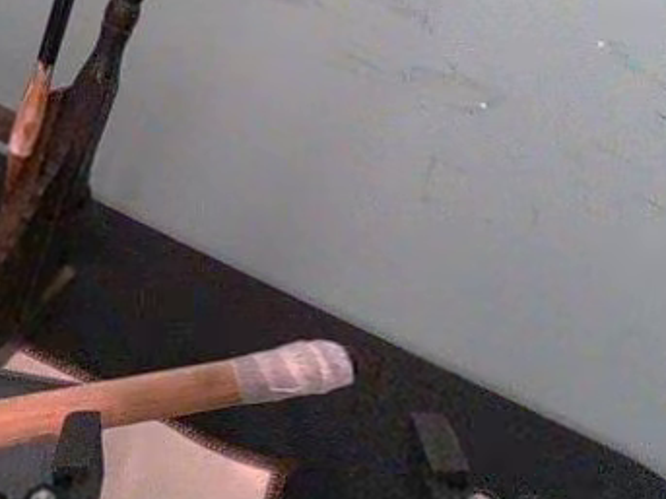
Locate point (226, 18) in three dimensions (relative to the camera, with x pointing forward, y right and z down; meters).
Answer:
(0.420, -0.060, -0.130)

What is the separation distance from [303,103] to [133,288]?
142mm

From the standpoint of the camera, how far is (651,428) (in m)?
0.488

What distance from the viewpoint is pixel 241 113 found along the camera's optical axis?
1.448 feet

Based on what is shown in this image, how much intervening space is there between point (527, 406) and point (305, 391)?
0.997ft

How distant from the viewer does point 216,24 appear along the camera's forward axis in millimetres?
422

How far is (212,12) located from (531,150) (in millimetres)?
191

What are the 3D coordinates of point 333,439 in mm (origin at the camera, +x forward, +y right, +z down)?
(385, -1, 93)

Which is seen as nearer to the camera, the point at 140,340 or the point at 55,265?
the point at 55,265

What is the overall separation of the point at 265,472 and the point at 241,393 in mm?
130

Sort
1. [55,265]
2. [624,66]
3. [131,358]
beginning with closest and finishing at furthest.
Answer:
[55,265]
[131,358]
[624,66]

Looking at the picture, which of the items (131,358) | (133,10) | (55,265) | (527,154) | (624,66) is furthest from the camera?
(527,154)

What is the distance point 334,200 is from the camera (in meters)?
0.457

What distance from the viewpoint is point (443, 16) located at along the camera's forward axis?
0.405 metres

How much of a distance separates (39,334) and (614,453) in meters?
0.337

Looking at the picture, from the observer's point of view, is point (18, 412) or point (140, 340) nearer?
point (18, 412)

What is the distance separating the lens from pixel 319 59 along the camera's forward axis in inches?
16.65

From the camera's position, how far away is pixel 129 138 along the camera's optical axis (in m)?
0.458

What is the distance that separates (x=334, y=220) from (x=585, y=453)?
0.194 meters

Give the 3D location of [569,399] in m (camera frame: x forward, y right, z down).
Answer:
(0.489, 0.139, 0.089)

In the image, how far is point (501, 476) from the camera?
0.420 m

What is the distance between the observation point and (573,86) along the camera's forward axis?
412mm

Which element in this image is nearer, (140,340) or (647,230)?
(140,340)
